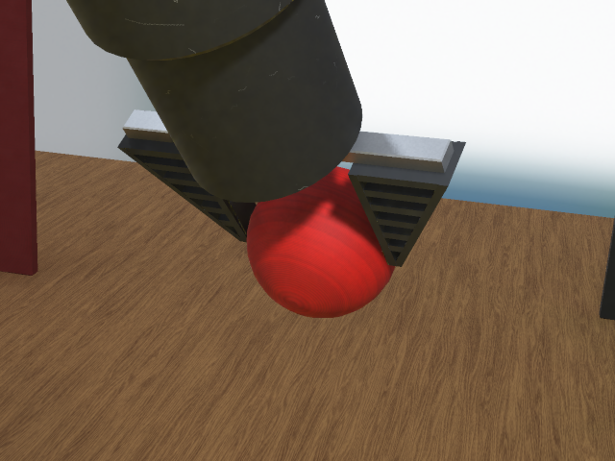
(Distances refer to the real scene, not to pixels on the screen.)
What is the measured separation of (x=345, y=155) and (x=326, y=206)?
0.04 meters

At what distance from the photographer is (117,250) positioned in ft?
11.41

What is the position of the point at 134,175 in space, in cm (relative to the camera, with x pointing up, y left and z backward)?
(24.0, 75.3, -440.3)

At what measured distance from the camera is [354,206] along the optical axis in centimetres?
35.3

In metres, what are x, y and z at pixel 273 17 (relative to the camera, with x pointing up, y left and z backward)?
(0.056, 0.009, -0.264)

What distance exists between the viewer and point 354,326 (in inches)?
117.25

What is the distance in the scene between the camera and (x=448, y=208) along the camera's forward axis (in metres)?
4.20

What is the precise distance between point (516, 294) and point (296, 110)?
3.10m

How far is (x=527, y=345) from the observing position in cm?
292.2

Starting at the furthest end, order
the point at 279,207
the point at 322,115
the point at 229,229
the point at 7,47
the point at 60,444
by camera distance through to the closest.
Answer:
the point at 7,47 → the point at 60,444 → the point at 229,229 → the point at 279,207 → the point at 322,115

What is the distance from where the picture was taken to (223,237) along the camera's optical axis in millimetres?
3674

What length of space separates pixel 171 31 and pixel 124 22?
0.49 inches

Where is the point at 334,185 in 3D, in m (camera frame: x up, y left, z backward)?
(0.016, -0.010, -0.357)

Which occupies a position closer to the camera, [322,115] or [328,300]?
[322,115]

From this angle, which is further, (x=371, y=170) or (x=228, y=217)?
(x=228, y=217)

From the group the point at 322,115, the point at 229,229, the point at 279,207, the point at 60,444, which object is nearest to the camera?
the point at 322,115

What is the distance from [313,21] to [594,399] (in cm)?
250.0

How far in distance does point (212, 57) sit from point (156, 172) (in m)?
0.10

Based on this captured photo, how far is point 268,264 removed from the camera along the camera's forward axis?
0.36 metres

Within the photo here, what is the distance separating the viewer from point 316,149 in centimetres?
30.5

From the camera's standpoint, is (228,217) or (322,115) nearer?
(322,115)

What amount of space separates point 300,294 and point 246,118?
0.09 meters

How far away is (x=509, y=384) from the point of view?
267.1 centimetres
